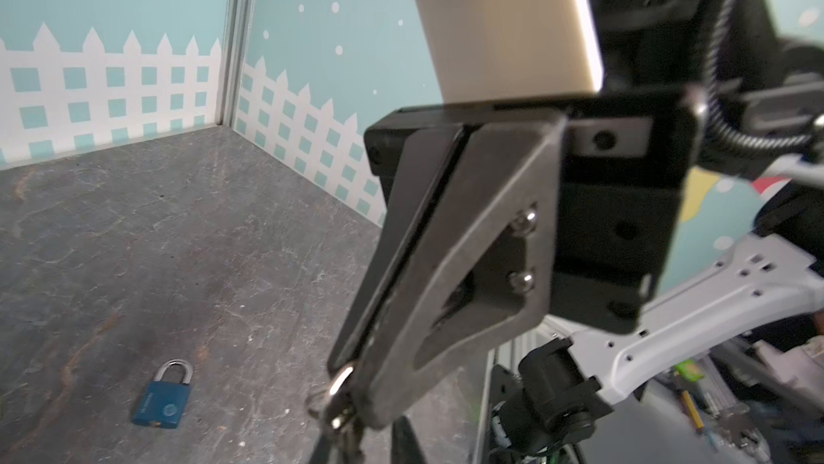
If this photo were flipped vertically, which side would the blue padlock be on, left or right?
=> left
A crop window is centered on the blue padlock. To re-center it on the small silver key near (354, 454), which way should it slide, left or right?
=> right
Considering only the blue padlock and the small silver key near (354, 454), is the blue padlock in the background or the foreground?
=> the background
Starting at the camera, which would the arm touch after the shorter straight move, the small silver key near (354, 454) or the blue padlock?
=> the small silver key
